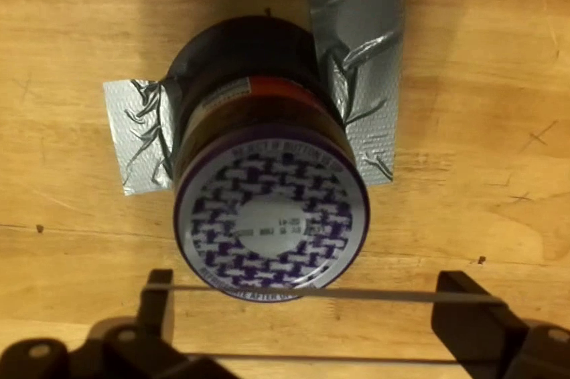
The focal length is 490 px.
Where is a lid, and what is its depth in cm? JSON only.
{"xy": [271, 203], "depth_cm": 15.6}
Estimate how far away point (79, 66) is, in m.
0.271
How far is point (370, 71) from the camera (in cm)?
26.8
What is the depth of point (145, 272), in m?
0.332
